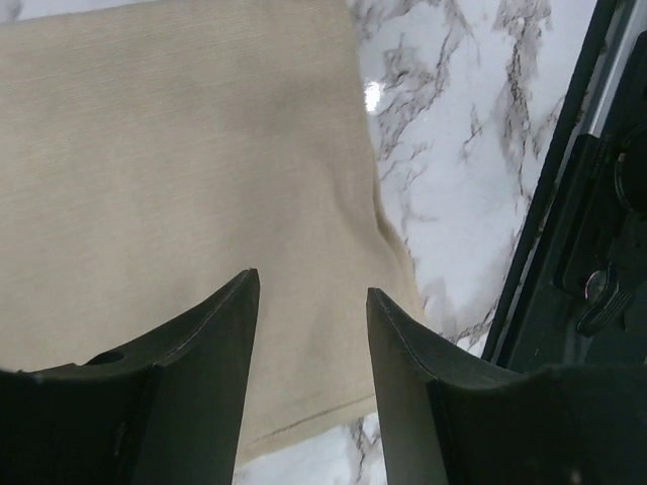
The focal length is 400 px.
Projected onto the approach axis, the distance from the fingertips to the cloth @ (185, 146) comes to 0.093 meters.
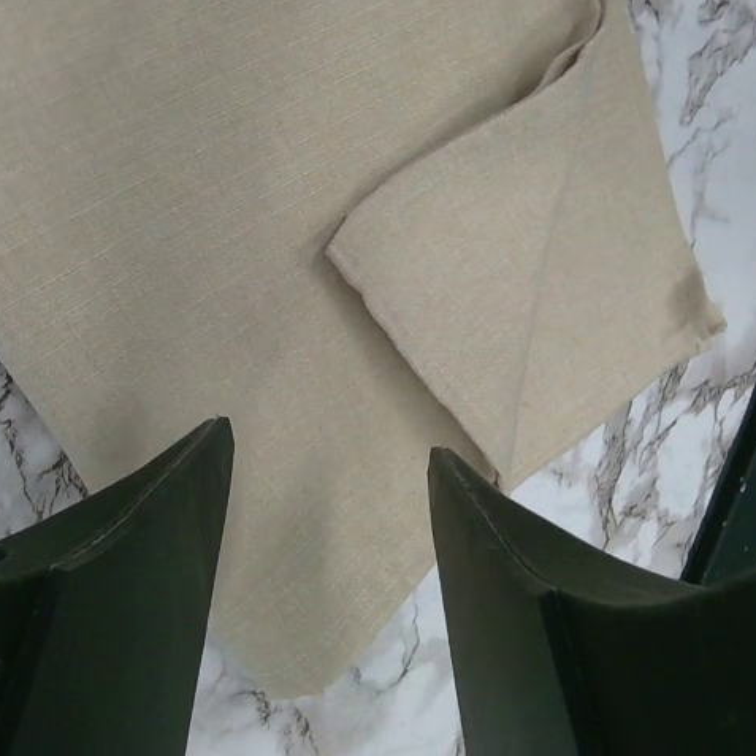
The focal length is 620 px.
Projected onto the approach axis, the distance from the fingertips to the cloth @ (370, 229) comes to 0.082 meters.
